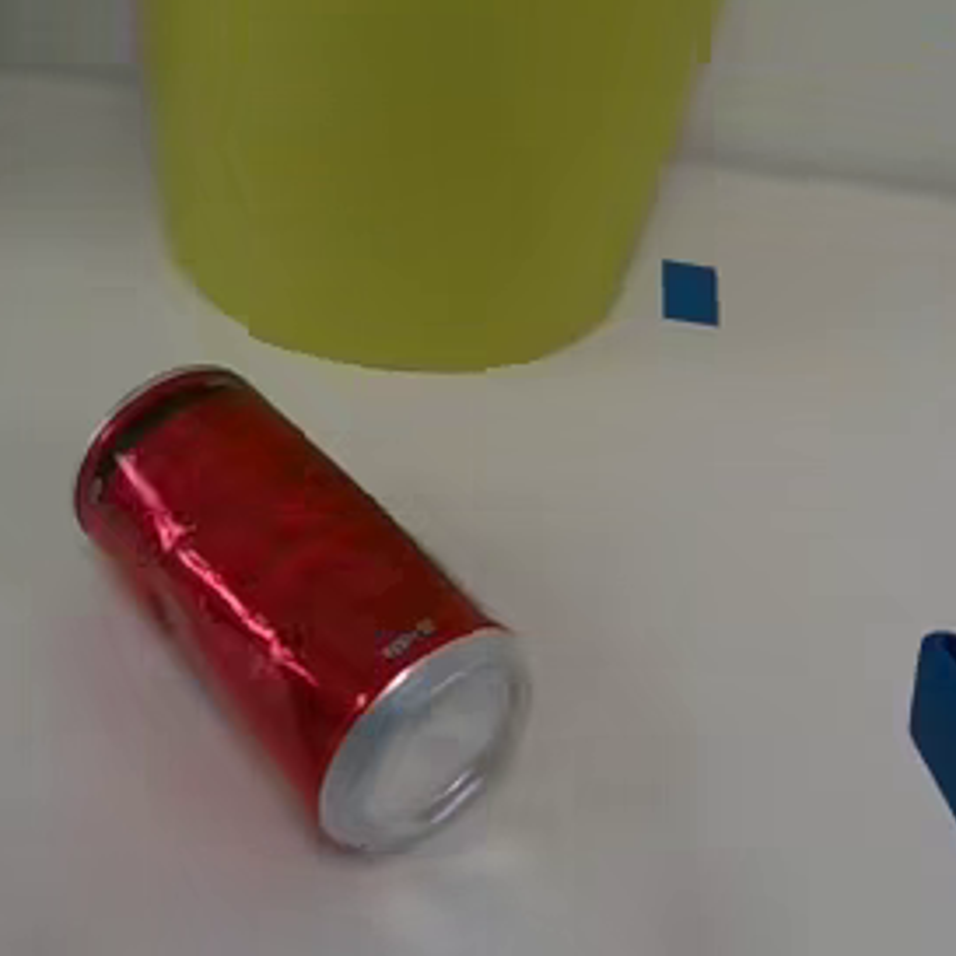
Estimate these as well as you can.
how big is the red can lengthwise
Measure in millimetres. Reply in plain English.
The estimate for the length of the red can is 112 millimetres.
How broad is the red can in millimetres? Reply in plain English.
A grasp on the red can requires a jaw opening of about 51 millimetres.
